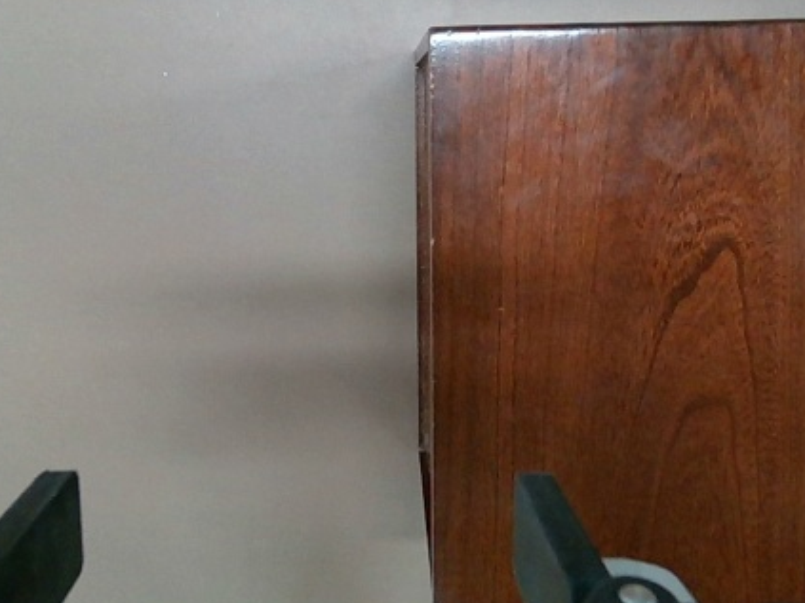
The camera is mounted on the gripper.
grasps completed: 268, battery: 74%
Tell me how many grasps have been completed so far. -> So far, 268 grasps have been completed.
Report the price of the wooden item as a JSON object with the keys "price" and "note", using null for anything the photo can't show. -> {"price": null, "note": "The price can't be told from the photo."}
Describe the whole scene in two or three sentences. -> A glossy reddish-brown wooden piece with visible grain fills the right side of the view, next to a plain greyish-beige surface with soft shadows. Two dark gripper fingers reach in from the bottom, one at the left edge and one in front of the wood.
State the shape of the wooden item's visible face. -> Rectangular, with straight edges
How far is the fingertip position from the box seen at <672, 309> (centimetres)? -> 29.9 centimeters
